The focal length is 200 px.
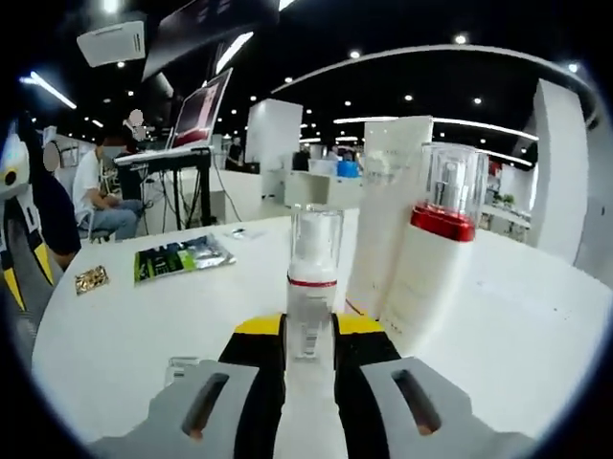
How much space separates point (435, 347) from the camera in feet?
0.449

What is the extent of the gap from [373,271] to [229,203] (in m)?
1.904

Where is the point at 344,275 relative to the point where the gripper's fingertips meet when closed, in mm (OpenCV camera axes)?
(37, 13, 141)

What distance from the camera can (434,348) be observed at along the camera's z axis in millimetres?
136

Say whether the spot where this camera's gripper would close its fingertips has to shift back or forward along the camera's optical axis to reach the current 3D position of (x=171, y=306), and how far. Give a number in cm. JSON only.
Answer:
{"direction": "forward", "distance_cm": 3.8}

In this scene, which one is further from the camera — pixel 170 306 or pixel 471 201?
pixel 170 306

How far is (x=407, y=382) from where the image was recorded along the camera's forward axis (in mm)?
47

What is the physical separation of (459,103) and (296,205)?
4009 mm

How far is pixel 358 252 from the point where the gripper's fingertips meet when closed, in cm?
4.8

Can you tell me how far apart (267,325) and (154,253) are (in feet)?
0.932

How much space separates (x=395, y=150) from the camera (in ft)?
0.373

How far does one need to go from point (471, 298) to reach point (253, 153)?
15.937 feet

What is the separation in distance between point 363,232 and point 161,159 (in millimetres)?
450

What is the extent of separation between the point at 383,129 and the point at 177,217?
5.148 ft

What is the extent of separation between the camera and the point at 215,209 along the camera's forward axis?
6.568 feet

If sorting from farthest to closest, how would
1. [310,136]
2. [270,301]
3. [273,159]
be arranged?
[310,136] > [273,159] > [270,301]

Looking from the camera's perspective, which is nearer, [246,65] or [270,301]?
[270,301]

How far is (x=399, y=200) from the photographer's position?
0.365 feet

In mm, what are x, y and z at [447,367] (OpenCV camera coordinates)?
(120, 123, 111)

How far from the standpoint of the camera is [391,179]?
116 millimetres

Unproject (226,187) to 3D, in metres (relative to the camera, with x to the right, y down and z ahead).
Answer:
(-0.778, -0.359, 1.790)

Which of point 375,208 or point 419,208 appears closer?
point 419,208

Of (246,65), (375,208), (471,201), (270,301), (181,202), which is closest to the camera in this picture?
(471,201)

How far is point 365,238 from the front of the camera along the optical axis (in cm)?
13.6

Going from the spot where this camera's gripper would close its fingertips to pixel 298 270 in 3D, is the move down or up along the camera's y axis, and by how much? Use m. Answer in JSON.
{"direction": "up", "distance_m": 0.032}

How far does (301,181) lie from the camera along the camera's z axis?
12.160 ft

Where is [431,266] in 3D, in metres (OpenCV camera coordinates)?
(0.062, 0.021, 0.087)
